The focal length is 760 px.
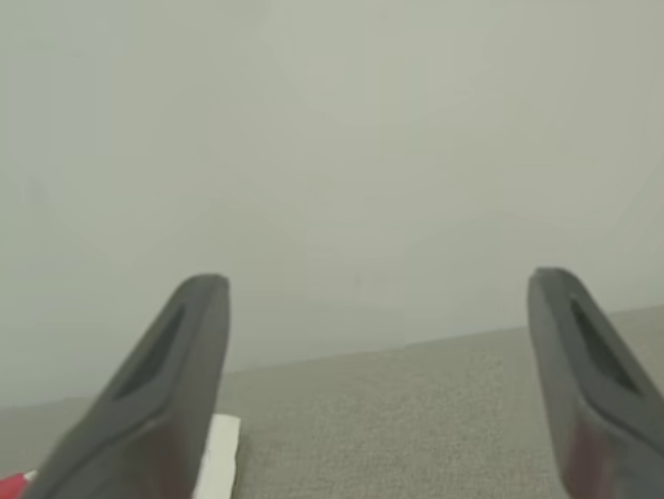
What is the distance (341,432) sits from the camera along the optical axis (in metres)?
0.42

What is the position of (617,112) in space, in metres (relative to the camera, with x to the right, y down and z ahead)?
(0.232, -0.113, 0.592)

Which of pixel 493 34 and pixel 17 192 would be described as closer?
pixel 493 34

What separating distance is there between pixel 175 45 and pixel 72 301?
0.881ft

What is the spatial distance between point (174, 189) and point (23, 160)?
0.469ft

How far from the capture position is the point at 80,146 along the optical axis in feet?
2.28

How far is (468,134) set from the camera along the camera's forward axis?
2.038 ft

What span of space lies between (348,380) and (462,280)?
21.3 cm

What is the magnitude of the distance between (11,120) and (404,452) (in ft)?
1.66

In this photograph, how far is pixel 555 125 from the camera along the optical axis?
60.4 cm

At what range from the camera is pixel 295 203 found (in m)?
0.67

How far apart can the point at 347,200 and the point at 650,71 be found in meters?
0.27

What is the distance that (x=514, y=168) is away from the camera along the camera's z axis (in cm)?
62.1

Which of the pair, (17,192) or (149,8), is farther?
(17,192)

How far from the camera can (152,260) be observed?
0.71 metres

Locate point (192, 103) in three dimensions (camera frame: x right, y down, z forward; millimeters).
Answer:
(-119, -127, 663)

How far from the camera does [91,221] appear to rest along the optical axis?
716 mm

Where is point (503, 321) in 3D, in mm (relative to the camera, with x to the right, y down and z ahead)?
(155, 63, 661)

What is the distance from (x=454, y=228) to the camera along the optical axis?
647 millimetres

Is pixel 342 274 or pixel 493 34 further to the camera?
pixel 342 274

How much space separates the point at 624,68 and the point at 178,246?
41.9 centimetres
